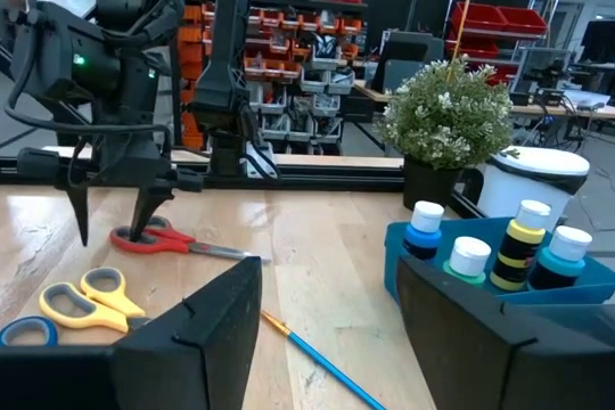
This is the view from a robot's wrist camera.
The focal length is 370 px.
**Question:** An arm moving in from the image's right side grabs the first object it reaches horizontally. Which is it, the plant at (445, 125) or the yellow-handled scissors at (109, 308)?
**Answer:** the plant

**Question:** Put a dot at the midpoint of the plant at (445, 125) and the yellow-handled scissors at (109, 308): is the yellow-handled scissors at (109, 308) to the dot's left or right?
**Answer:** left

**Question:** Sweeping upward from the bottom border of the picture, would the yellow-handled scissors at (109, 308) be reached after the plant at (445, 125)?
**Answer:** no

